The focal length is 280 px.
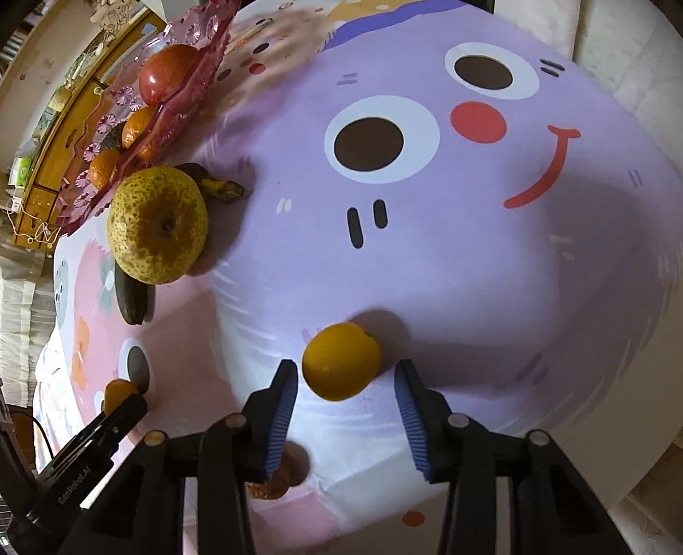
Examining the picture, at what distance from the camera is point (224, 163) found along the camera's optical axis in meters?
0.180

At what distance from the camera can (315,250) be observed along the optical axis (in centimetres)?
14.7

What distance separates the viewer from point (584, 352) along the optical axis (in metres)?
0.097

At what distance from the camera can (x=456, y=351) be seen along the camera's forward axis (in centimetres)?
11.8

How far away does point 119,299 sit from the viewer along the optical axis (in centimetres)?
17.2

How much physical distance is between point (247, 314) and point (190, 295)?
0.052 meters

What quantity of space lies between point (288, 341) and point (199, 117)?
21.6cm

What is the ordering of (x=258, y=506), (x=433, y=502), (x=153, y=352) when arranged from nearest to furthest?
(x=433, y=502)
(x=258, y=506)
(x=153, y=352)

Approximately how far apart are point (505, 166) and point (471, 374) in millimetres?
107

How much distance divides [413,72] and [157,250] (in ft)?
0.623

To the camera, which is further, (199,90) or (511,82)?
(199,90)

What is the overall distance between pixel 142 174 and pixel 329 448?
181 mm

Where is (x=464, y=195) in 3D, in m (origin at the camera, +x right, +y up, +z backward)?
(0.061, 0.042, -0.127)

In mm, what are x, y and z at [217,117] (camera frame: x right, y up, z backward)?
(-104, 137, -195)

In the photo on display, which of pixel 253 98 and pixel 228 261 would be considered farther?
pixel 253 98

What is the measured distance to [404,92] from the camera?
0.146 m

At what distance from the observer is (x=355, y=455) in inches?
4.89

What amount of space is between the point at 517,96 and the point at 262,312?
20.4 cm

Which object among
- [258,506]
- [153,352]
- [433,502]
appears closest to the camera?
[433,502]

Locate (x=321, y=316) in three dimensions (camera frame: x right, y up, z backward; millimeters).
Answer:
(-10, -20, -141)

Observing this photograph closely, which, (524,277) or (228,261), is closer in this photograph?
(524,277)

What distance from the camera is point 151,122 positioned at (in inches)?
4.65

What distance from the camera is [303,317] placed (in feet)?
0.471
